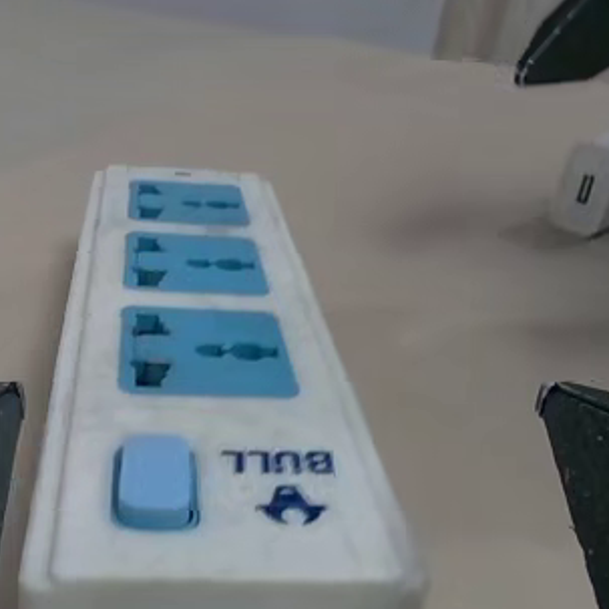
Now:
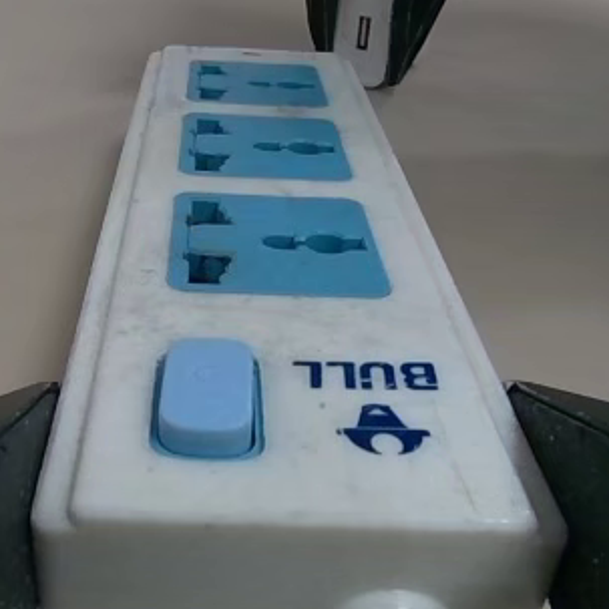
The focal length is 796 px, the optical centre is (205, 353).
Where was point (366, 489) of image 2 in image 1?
moved
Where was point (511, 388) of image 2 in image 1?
on the gripper
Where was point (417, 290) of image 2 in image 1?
moved
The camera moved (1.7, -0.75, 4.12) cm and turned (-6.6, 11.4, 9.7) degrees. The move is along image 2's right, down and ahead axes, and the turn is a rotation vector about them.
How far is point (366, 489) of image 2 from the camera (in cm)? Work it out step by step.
In image 1: it moved, so can't triangulate
Depth by eye ≈ 8.5 cm
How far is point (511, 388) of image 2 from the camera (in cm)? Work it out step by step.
In image 1: it moves with the camera, so can't triangulate
Depth by eye ≈ 10.0 cm
